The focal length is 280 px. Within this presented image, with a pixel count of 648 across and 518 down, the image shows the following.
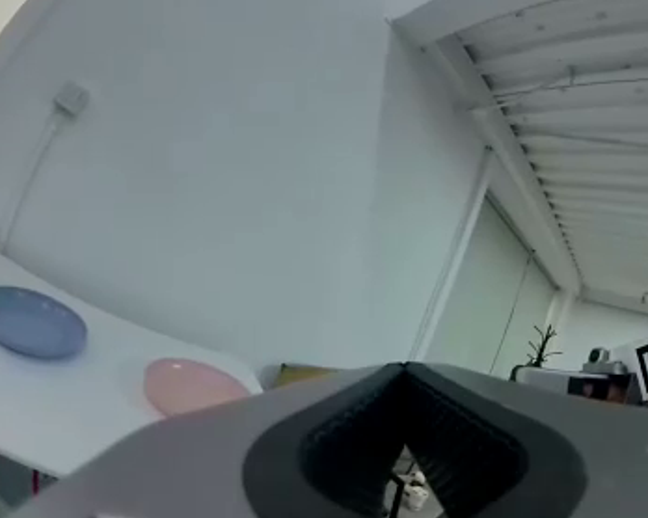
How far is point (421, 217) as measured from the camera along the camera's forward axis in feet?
4.85

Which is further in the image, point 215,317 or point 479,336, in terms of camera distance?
point 479,336

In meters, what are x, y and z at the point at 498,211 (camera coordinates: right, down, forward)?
(1.599, -0.432, 2.242)

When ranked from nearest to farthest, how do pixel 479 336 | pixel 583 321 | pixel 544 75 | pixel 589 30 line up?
pixel 589 30, pixel 544 75, pixel 479 336, pixel 583 321

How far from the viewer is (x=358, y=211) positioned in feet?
4.14

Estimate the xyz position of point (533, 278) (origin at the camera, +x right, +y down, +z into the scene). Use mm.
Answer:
(2675, 318, 2986)

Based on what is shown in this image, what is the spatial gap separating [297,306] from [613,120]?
2.15 metres

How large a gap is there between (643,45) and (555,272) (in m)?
3.41

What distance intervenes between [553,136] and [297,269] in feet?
6.54

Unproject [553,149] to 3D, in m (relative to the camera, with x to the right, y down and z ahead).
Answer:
(1.734, -0.842, 1.581)

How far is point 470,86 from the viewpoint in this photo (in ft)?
4.42

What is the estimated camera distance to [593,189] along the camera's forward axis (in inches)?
65.39

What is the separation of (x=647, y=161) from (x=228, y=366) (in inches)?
105.32

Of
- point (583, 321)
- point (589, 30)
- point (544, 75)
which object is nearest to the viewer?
point (589, 30)

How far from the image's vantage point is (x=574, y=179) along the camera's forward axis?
5.631 feet

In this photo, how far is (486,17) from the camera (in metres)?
0.80

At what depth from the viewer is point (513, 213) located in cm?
230.2

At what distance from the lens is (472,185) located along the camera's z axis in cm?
167.1

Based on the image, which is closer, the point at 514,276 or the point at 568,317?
the point at 514,276

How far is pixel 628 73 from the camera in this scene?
70.0 cm

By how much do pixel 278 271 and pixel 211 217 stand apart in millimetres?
320

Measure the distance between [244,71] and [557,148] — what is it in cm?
215.5

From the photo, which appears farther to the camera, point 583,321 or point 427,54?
point 583,321
